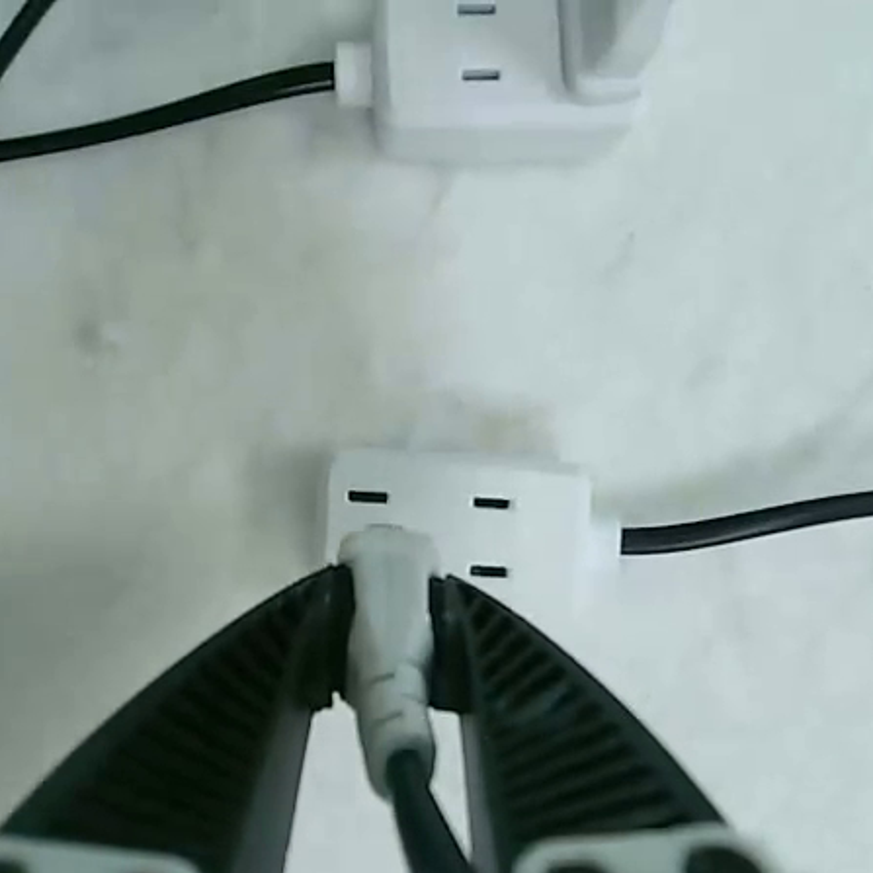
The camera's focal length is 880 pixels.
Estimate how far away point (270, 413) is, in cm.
17.2
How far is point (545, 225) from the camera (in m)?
0.173
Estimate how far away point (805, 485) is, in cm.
17.8
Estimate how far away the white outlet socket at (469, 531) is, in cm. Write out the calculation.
Actual span ≈ 4.8 cm
Opposite edges: (326, 510), (583, 548)
Span in pixels = √((583 − 326)² + (548 − 510)²) = 260 px
Distance = focal length × actual span / span in pixels = 880 × 4.8 / 260 = 16.2 cm
